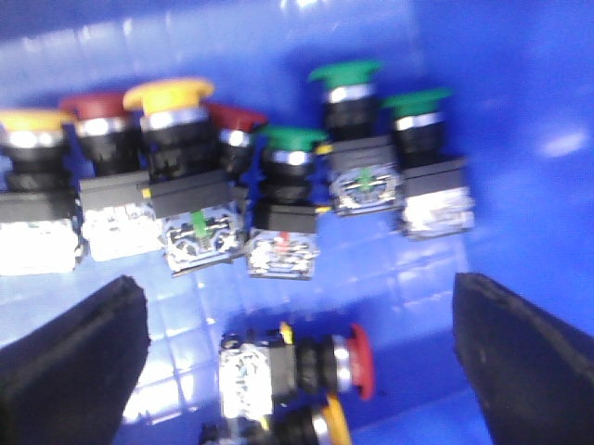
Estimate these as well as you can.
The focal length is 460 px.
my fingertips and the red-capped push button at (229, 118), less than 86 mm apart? no
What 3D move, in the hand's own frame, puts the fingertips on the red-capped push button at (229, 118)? 30 mm to the left, then 34 mm up, then 120 mm forward
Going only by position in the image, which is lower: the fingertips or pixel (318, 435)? pixel (318, 435)
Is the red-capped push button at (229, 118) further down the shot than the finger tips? no
